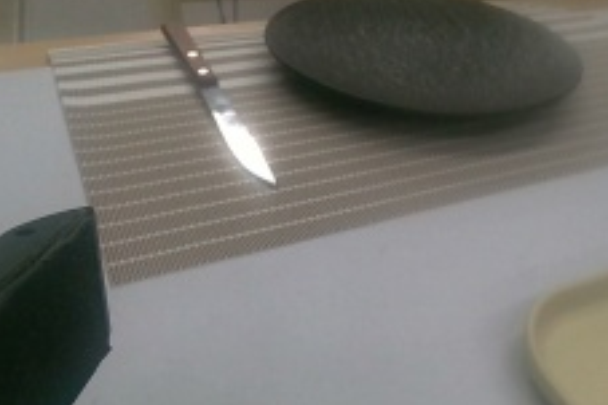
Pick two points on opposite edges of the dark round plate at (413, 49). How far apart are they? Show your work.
Actual span ≈ 20.3 cm
Opposite edges: (266, 30), (579, 74)
Apparent span = sqrt((579 - 266)^2 + (74 - 30)^2) = 316 px
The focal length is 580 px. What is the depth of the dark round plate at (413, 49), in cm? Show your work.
Distance from the camera = focal length * actual span / apparent span = 580 * 20.3 / 316 = 37.3 cm
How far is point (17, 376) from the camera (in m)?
0.065
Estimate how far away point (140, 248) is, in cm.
24.0
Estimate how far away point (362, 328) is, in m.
0.215
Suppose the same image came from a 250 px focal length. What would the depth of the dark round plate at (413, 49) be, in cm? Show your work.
Distance from the camera = focal length * actual span / apparent span = 250 * 20.3 / 316 = 16.1 cm
